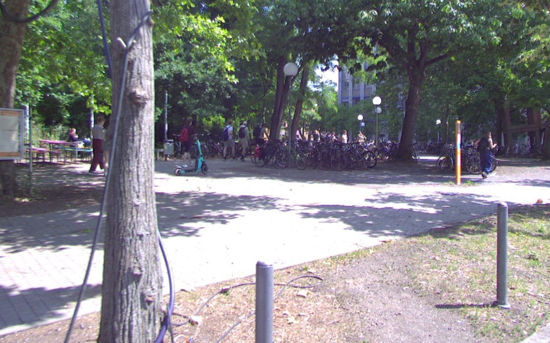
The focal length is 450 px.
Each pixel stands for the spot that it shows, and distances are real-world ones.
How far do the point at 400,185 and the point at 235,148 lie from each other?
1451 cm

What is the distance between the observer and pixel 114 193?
950 cm

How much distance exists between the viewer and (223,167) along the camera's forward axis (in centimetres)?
1669

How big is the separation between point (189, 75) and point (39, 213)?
17297 millimetres

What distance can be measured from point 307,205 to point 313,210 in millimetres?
573

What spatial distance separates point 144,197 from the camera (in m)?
9.10

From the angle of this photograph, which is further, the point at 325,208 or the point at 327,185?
the point at 327,185

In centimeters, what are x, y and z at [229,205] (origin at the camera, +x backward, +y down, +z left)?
(-832, 59, 82)

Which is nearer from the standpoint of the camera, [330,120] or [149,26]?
[149,26]

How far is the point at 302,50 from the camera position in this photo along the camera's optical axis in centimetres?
1996

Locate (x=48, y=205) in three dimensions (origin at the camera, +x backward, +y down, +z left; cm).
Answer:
(-787, 56, 387)

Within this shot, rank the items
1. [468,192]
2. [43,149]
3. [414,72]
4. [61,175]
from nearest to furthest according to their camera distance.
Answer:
[468,192] → [61,175] → [43,149] → [414,72]

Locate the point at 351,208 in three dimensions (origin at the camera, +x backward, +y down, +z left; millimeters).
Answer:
(-8167, 643, -1377)

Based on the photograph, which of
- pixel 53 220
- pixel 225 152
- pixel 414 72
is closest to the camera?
pixel 53 220

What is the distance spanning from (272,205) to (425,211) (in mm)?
2756

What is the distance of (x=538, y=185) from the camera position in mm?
12856

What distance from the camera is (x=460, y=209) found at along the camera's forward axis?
27.3ft

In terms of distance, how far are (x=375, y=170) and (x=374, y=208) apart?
916cm

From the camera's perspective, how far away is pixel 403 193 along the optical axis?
10.3 meters

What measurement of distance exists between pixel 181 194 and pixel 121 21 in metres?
7.21

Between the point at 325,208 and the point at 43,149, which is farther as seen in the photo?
the point at 43,149

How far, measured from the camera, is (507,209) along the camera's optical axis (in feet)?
27.9

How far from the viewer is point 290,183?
12.0 m
